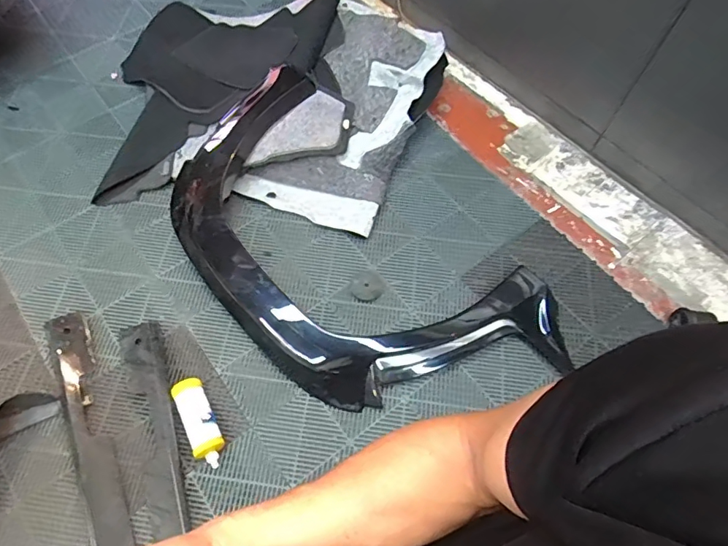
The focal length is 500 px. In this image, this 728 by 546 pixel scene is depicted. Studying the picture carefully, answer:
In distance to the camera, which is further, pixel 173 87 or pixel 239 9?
pixel 239 9

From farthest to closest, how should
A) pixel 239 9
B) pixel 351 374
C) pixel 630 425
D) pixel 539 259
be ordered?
pixel 239 9 → pixel 539 259 → pixel 351 374 → pixel 630 425

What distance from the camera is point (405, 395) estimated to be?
138.4cm

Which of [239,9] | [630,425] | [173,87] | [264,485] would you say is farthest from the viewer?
[239,9]

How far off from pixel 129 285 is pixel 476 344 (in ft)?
3.47

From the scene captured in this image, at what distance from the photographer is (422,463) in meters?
0.39

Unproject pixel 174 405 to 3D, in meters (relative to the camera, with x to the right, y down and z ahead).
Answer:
(-0.502, 0.352, 1.311)

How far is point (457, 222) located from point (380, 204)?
0.26 meters

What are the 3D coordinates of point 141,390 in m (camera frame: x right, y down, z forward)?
(-0.608, 0.322, 1.346)

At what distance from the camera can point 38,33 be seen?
78.76 inches

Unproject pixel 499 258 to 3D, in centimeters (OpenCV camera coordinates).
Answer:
(41.9, -4.6, 157.5)

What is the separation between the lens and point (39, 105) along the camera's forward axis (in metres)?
1.80

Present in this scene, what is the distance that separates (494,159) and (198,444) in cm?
129.1

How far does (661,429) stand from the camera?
0.632ft

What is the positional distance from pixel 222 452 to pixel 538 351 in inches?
35.70

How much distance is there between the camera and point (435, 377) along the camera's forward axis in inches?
55.76

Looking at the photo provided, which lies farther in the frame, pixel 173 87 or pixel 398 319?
pixel 173 87

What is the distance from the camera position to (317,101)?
164.6 centimetres

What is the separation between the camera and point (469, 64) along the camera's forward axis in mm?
1868

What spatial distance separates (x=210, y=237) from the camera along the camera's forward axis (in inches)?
55.72

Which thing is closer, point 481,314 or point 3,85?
point 481,314

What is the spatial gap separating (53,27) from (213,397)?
1.74 meters

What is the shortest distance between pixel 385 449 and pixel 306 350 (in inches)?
42.70
